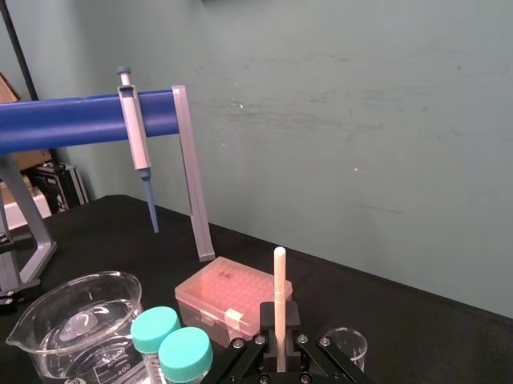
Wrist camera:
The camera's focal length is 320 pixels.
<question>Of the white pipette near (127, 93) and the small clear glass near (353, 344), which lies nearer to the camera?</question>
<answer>small clear glass</answer>
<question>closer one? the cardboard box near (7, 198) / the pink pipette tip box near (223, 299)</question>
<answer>pink pipette tip box</answer>
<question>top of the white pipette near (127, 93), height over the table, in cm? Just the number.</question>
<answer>27.5</answer>
